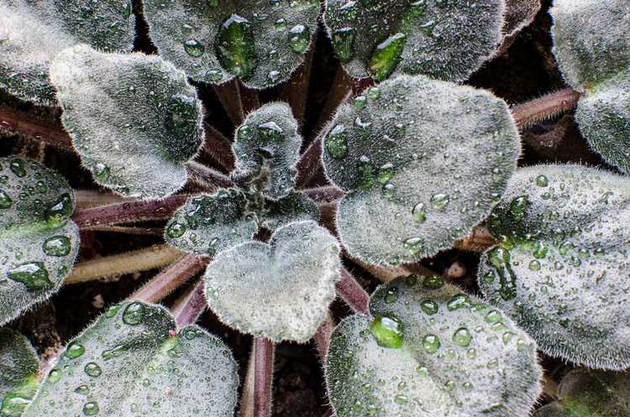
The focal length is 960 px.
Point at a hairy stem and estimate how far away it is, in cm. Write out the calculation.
Location: (123, 263)
Edges: (65, 277), (181, 252)
Apparent span = sqrt((181 - 65)^2 + (277 - 252)^2) = 119 px
Actual span: about 2.4 cm
Distance from the camera = focal length * actual span / apparent span = 960 * 2.4 / 119 = 19.4 cm
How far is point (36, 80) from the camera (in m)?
0.172
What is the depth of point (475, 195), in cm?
15.5
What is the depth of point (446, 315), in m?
0.165
